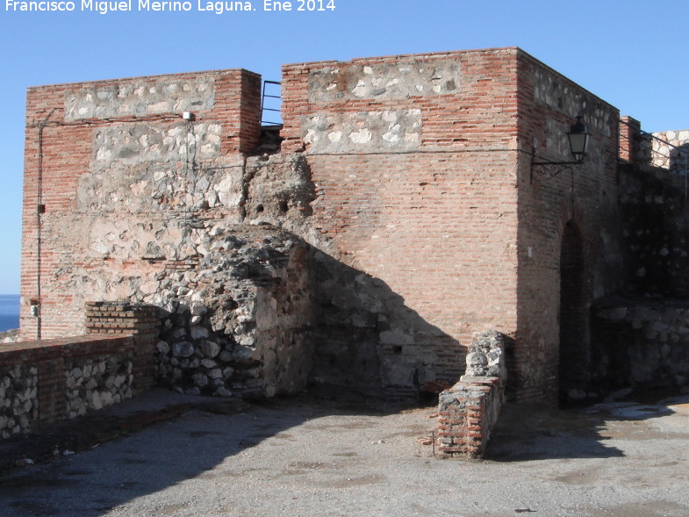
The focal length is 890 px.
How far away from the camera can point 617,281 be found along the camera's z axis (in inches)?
593

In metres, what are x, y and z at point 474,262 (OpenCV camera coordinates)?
(1.68, 0.05, 11.53)

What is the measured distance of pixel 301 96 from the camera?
12.3m

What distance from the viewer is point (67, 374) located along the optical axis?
28.0ft

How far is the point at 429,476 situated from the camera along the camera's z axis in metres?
7.17

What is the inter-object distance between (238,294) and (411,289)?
246cm

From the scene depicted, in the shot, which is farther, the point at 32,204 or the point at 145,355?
the point at 32,204

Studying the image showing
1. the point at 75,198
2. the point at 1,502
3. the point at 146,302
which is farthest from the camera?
the point at 75,198

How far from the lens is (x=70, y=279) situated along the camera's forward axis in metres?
13.3

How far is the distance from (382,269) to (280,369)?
1939mm

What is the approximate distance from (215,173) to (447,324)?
12.9ft

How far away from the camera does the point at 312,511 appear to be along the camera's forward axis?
611cm

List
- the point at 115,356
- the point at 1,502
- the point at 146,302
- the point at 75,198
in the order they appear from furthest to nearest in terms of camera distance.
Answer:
the point at 75,198 → the point at 146,302 → the point at 115,356 → the point at 1,502

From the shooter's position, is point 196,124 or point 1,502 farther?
point 196,124

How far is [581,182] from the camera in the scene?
13507mm

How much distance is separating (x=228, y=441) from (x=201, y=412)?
51.3 inches

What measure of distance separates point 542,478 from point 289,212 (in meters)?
6.14

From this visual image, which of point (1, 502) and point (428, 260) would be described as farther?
point (428, 260)

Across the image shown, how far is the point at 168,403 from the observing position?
9670mm

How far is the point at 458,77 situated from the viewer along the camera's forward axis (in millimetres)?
11680

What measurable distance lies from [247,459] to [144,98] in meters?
6.99

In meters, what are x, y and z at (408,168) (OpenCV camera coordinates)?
(0.85, -1.19, 11.78)

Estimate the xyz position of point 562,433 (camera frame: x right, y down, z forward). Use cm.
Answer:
(234, 188, 958)
